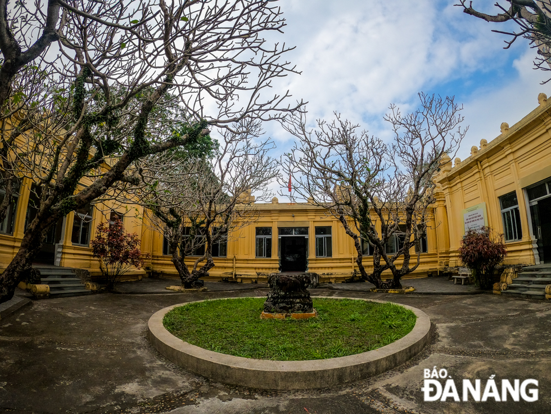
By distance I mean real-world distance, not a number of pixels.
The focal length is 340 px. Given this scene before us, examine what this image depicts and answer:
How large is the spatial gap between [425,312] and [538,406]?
4.27 meters

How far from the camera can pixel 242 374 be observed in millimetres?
3873

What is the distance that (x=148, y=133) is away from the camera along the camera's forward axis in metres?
6.25

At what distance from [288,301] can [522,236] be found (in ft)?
30.3

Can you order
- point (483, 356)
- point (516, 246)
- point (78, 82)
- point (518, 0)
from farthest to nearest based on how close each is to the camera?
point (516, 246) > point (78, 82) > point (483, 356) > point (518, 0)

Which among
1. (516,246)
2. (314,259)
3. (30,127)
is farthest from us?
(314,259)

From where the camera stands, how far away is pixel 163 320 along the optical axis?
639 centimetres

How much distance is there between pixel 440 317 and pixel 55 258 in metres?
12.6

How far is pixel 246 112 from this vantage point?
5.25 meters

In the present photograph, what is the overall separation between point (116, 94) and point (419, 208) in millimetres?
12351

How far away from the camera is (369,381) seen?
3988mm

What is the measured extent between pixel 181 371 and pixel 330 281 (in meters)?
13.2

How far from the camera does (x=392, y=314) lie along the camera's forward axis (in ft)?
22.7

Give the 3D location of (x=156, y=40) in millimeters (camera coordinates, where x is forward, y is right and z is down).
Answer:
(4000, -1414, -1979)

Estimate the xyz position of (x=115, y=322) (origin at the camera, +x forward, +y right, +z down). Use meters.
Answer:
(6.67, -3.17, 2.29)

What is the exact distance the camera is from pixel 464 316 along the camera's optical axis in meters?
6.89

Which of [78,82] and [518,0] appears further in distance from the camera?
[78,82]

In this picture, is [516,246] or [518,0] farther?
[516,246]

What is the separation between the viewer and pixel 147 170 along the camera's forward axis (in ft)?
22.2

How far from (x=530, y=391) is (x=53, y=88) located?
9.87m

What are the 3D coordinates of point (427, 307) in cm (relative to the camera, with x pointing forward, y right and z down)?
(813, 368, 242)

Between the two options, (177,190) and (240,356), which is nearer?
(240,356)

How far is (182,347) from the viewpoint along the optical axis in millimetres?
4664
